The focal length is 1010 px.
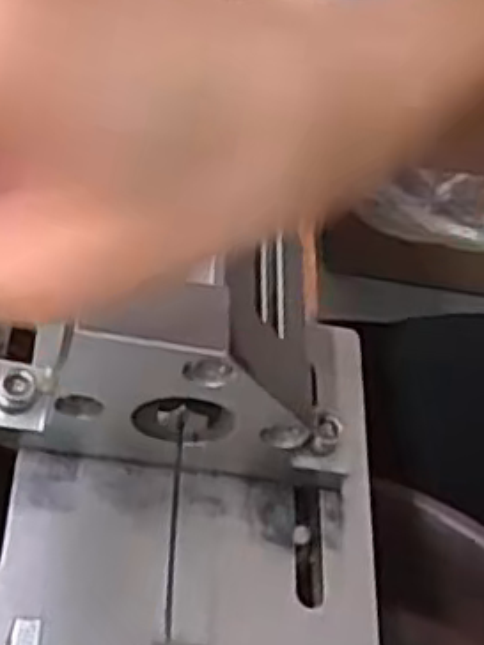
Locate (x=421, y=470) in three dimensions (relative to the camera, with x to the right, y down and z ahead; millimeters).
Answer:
(91, 74, 530)

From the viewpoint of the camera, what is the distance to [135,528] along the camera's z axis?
0.29 metres

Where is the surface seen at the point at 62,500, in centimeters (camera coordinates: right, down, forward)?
(-4.9, 4.9, 28.4)

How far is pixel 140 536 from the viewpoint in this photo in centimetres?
28.5

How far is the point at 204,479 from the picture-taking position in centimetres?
29.9

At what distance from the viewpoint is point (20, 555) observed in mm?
274

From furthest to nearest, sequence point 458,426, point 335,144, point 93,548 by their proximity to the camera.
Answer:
point 458,426, point 93,548, point 335,144

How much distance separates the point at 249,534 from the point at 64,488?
0.05 metres

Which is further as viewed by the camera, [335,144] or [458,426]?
[458,426]

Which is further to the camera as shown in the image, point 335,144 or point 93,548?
point 93,548

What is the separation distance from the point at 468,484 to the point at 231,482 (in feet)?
0.84

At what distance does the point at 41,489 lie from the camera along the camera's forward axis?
0.928ft

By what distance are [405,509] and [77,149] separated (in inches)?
15.64

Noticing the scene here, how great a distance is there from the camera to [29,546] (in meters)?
0.28

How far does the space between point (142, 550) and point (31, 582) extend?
31 mm

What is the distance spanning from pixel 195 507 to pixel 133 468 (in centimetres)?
2.1

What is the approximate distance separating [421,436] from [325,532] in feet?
0.79

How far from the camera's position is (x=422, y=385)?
21.13 inches

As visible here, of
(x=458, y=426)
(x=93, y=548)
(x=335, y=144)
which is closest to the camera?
(x=335, y=144)

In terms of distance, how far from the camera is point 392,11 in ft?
0.69

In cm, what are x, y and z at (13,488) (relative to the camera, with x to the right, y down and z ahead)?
(-6.2, 4.5, 28.1)

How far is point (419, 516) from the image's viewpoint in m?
0.51

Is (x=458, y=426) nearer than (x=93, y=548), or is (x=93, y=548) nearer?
(x=93, y=548)
